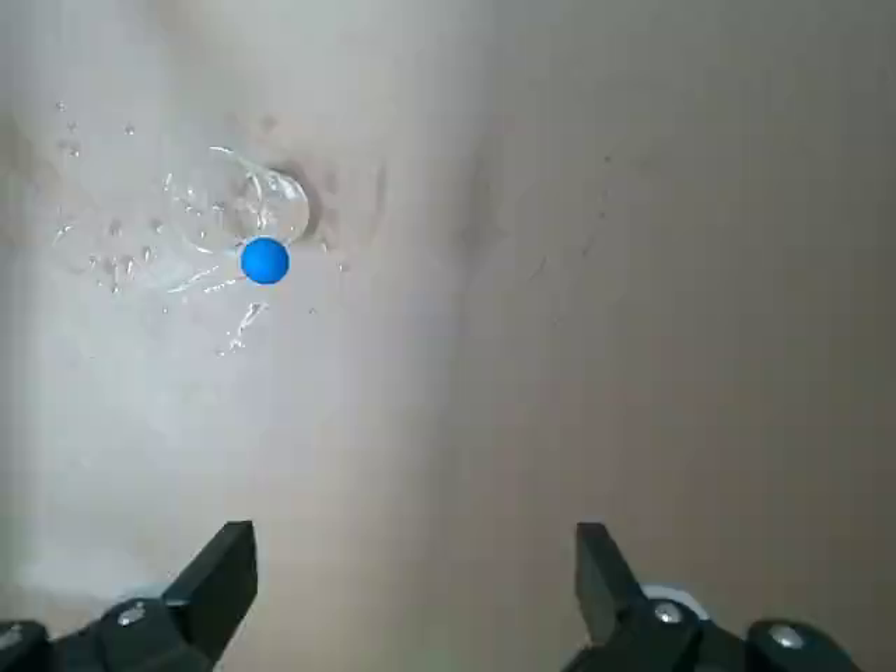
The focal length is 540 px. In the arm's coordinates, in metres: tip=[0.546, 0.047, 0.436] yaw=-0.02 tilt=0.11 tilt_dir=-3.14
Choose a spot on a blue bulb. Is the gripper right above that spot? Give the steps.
Blue bulb: pixel (266, 258)
Where the gripper would land: (489, 341)
Gap right in the picture ~ -0.153 m
Gap up in the picture ~ 0.085 m
Picture right, in the arm's axes = (cos(yaw), sin(yaw)) = (cos(-0.02), sin(-0.02)) = (1.000, -0.020)
Picture up, in the arm's axes = (-sin(yaw), cos(yaw)) = (0.020, 1.000)
Move = gap right * picture right + gap up * picture up = -0.153 * (1.000, -0.020) + 0.085 * (0.020, 1.000) = (-0.151, 0.088) m
New position = tip + move = (0.546, 0.047) + (-0.151, 0.088) = (0.395, 0.135) m
Distance to move = sqrt((-0.151)**2 + 0.088**2) = 0.175 m
Lined up (within 0.02 m)? 0.175 >= 0.02, so no
